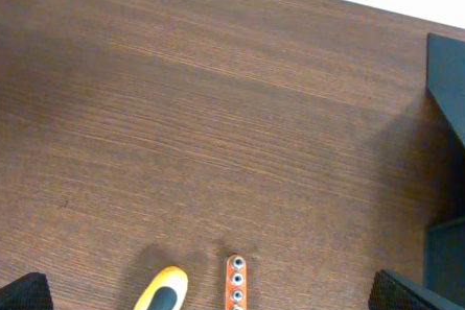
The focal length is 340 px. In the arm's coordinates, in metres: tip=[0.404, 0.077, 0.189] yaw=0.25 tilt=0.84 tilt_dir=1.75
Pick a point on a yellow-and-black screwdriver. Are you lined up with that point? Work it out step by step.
Yellow-and-black screwdriver: pixel (162, 299)
Spot straight below the gripper: (194, 299)
Offset right in the image ~ -0.024 m
Offset up in the image ~ 0.000 m
Image right, in the arm's axes = (cos(yaw), sin(yaw)) = (cos(0.25), sin(0.25)) = (0.969, 0.247)
Image up, in the arm's axes = (-sin(yaw), cos(yaw)) = (-0.247, 0.969)
Move = offset right * image right + offset up * image up = -0.024 * (0.969, 0.247) + 0.000 * (-0.247, 0.969) = (-0.023, -0.006) m
Target = tip + move = (0.404, 0.077) + (-0.023, -0.006) = (0.381, 0.071) m
Distance to move = sqrt((-0.023)**2 + (-0.006)**2) = 0.024 m
Lined up (within 0.02 m)? 0.024 >= 0.02, so no
